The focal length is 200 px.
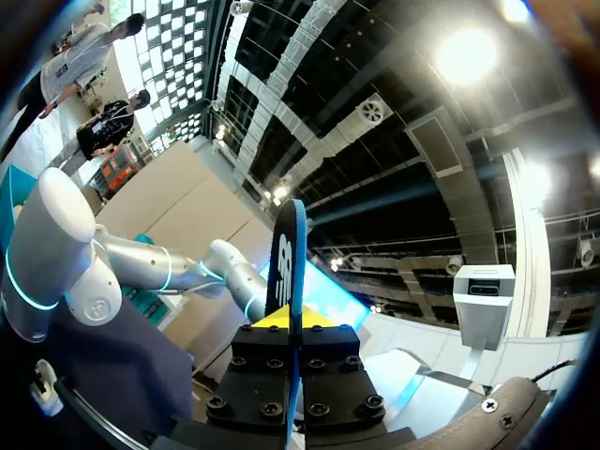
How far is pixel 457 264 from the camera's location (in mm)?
3881

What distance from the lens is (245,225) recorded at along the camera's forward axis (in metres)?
2.13

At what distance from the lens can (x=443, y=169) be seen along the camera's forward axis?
2943 millimetres

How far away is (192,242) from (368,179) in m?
4.13

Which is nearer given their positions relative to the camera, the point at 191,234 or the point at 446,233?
the point at 191,234

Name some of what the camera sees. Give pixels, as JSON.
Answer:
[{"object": "insole", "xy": [286, 263]}]

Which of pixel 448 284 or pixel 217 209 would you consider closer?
pixel 217 209

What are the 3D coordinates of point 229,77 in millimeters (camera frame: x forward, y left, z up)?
(4622, 2185, 4821)

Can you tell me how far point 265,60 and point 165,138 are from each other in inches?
192.67

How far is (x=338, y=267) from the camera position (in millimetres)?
7690

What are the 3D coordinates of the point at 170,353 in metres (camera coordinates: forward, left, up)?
(0.624, 0.579, -0.561)

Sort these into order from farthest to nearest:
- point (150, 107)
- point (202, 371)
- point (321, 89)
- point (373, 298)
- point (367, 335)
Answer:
point (373, 298)
point (150, 107)
point (321, 89)
point (367, 335)
point (202, 371)

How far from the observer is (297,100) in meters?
4.18

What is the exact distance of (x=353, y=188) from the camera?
5113 mm

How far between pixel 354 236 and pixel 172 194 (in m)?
5.44

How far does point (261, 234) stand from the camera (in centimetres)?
215.0

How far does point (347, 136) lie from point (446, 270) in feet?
14.15

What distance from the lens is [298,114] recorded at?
14.494 feet
